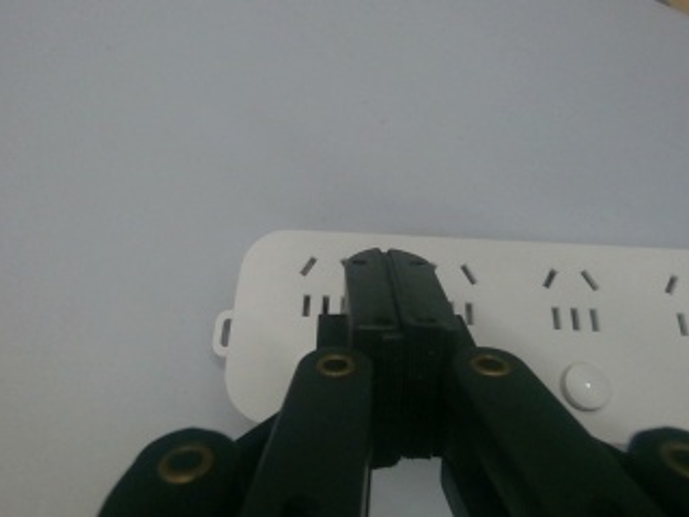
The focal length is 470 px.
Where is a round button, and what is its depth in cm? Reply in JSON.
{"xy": [586, 384], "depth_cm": 14.6}
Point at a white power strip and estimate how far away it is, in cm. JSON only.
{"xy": [647, 328], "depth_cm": 15.4}
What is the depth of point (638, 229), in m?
0.205
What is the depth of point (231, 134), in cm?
22.5
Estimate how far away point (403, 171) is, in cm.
21.7
